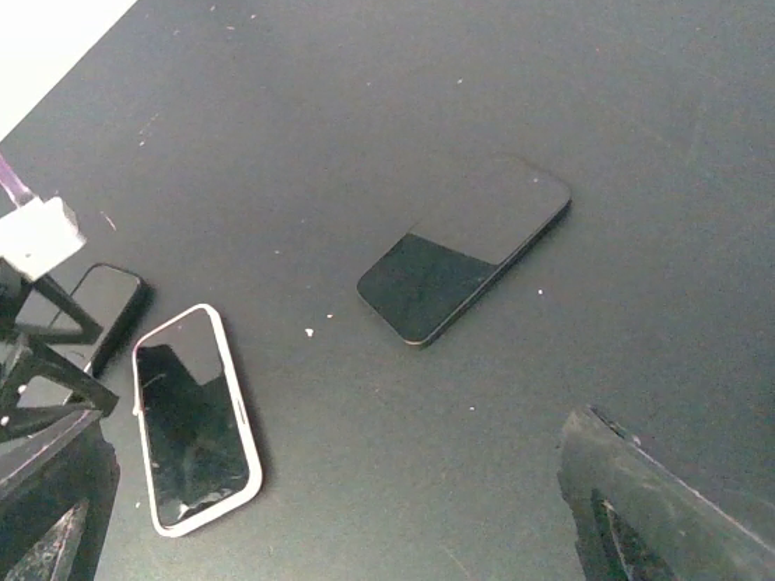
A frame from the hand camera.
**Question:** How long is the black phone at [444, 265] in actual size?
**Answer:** 14.7cm

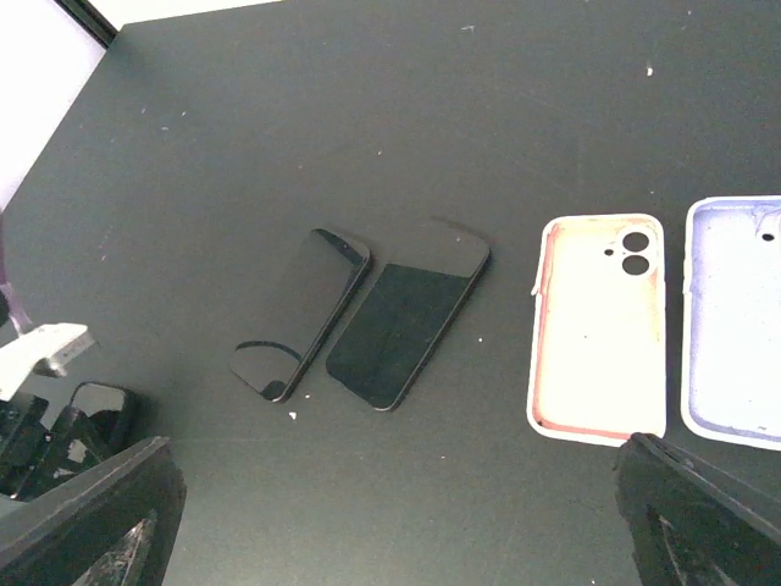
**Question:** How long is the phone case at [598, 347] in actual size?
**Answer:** 15.1cm

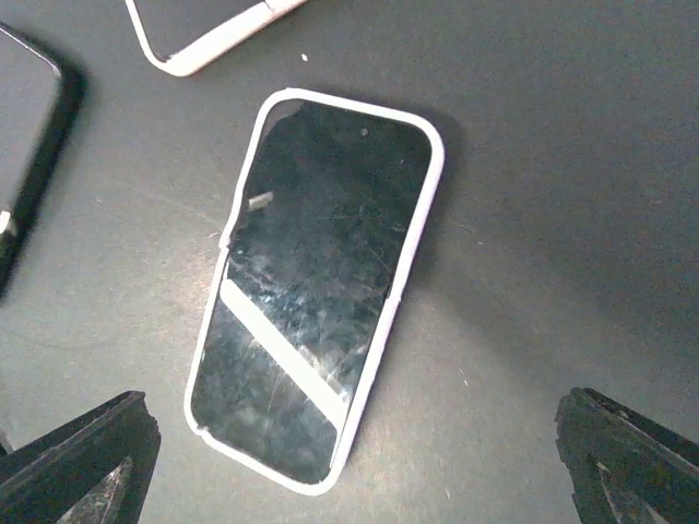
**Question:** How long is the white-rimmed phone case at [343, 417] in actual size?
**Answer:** 16.0cm

